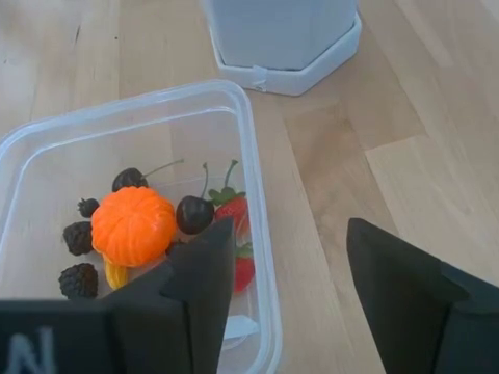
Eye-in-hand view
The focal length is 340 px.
### Looking down the gripper's axis, how far ahead of the tips is the box seen at (113, 114), in cm? Round it. Leave out the unit.
11

### Lining up with the box seen at (113, 114) — what's the left/right and up/down move for the gripper, in cm? Round it.
10 to the left, then 2 up

